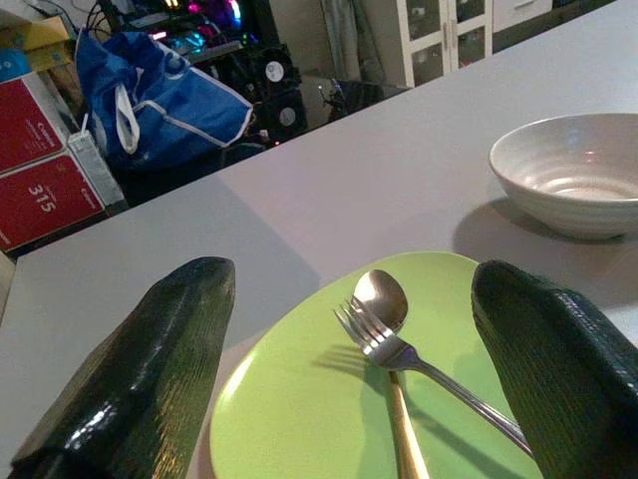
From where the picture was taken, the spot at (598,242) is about 12 in away.
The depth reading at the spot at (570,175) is 14 in.
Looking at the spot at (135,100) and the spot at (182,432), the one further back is the spot at (135,100).
